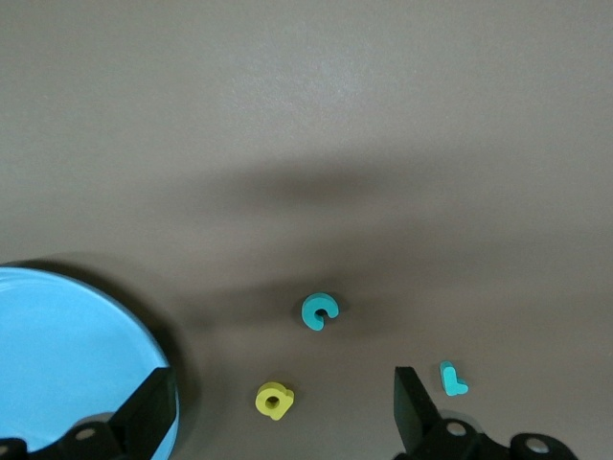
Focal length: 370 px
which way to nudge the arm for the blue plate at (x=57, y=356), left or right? left
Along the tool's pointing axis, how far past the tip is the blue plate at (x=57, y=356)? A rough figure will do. ~0.10 m
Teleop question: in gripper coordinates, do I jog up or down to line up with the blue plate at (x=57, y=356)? down
